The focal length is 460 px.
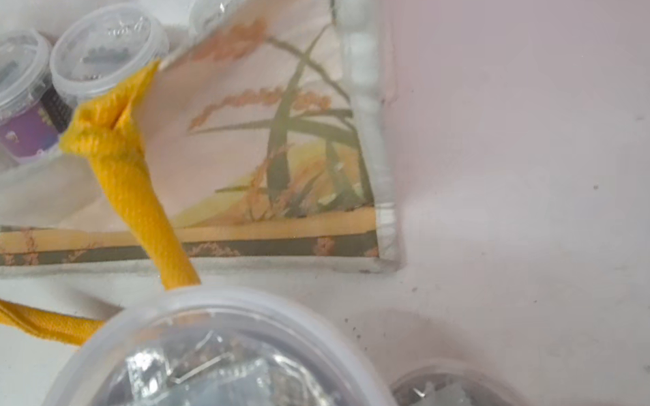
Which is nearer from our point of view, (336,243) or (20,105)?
(20,105)

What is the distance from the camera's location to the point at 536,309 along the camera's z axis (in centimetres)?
28.8

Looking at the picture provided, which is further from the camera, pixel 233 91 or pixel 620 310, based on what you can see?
pixel 620 310

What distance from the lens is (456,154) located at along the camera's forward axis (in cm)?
35.2

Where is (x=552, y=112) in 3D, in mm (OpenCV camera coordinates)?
(145, -55, 368)

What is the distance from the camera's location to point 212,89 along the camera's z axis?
15.3cm

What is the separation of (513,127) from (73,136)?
1.023 ft

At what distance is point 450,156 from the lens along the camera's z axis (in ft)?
1.153

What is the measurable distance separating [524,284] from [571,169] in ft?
0.283

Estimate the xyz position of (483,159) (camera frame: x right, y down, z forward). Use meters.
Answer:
(0.099, -0.026, 0.349)

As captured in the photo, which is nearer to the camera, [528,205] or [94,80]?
[94,80]

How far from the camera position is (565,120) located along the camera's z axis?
14.30 inches

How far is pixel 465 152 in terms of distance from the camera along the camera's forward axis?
0.353 metres

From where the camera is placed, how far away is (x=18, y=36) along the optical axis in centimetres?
26.0

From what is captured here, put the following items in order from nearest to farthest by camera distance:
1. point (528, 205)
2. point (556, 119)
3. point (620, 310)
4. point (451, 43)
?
point (620, 310)
point (528, 205)
point (556, 119)
point (451, 43)

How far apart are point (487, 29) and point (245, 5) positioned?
0.340 meters

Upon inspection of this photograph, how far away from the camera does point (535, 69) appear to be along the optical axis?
1.292 feet

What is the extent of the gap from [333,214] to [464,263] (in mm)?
82

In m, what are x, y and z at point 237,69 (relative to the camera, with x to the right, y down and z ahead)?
(-0.030, -0.041, 0.153)

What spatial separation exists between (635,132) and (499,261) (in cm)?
12.5

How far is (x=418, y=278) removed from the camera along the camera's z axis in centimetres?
30.0

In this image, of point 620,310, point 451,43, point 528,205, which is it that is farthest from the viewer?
point 451,43

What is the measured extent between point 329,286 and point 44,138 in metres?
0.202
